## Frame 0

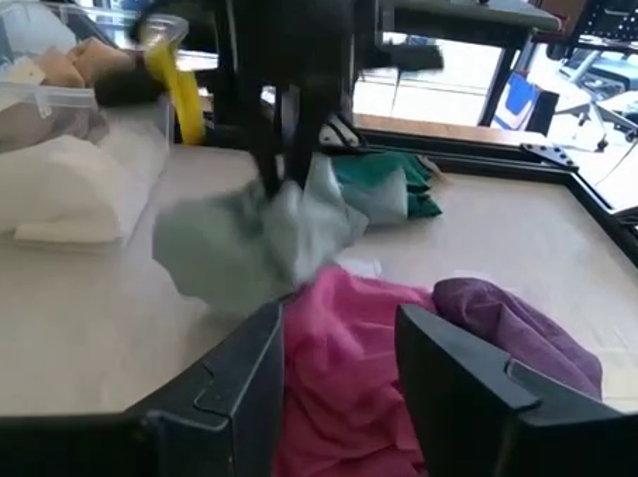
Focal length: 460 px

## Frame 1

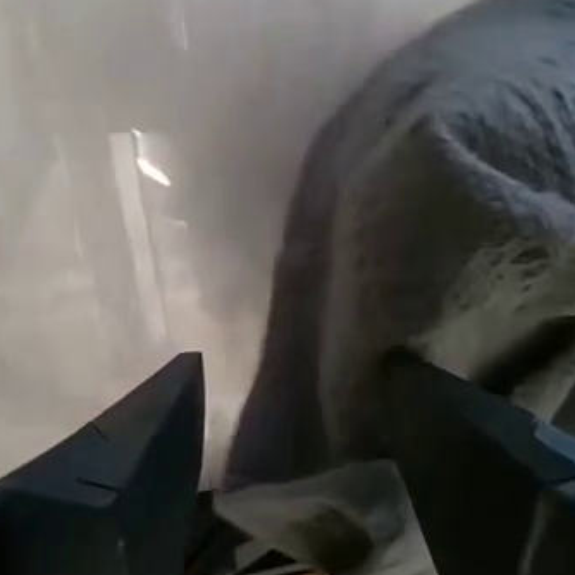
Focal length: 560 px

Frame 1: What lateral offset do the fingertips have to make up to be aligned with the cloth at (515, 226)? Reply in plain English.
Relative to the jaws, the side-to-side position of the cloth at (515, 226) is 0.035 meters to the right.
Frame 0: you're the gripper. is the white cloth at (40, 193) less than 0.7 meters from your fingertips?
Yep.
